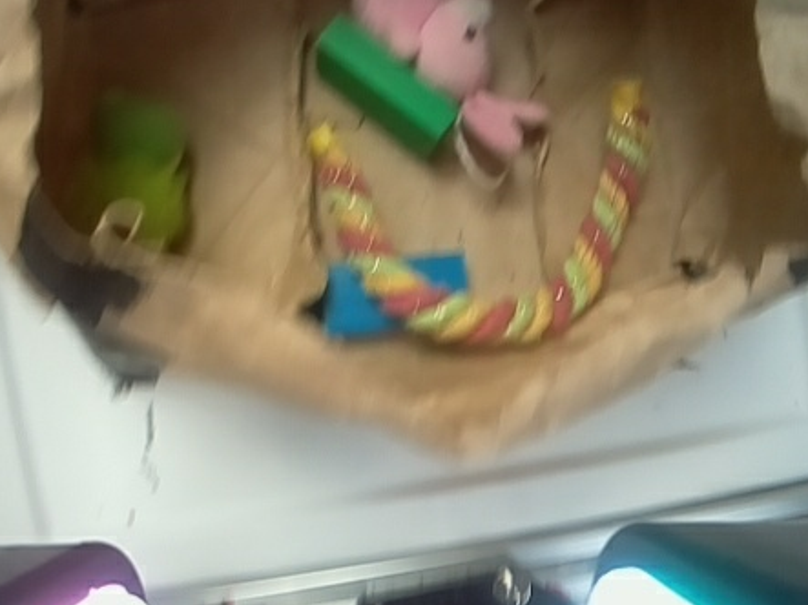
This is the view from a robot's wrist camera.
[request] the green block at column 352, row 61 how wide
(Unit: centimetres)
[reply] 2.8 cm
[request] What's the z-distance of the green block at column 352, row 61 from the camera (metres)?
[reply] 0.257 m
